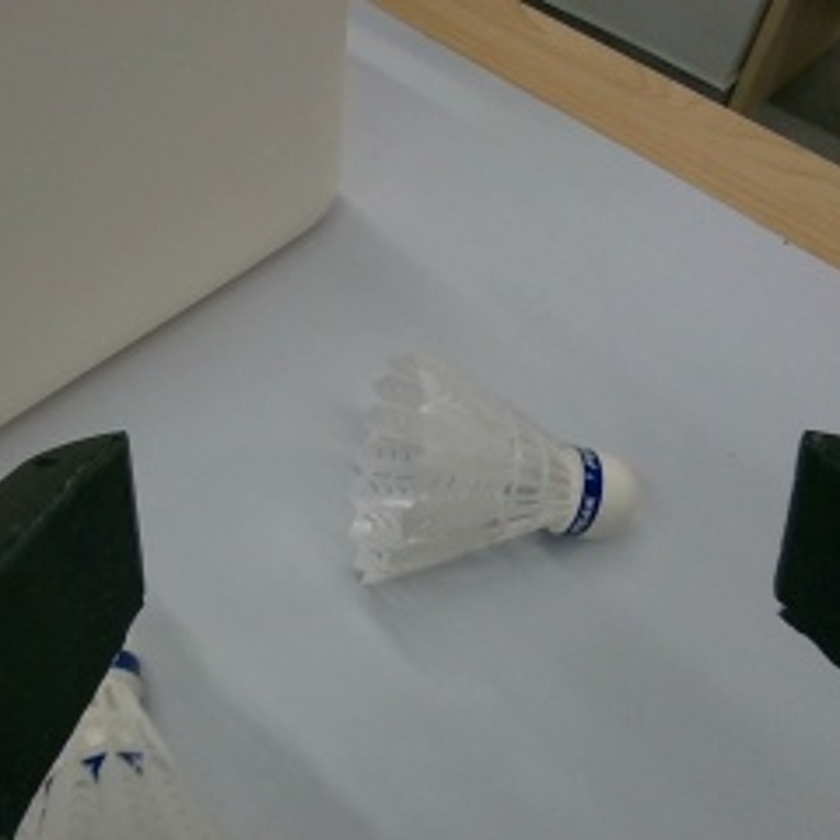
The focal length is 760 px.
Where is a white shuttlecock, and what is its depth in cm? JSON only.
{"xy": [470, 481], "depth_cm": 21.3}
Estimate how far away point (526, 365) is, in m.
0.266
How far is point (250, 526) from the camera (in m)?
0.228
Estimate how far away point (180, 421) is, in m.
0.248
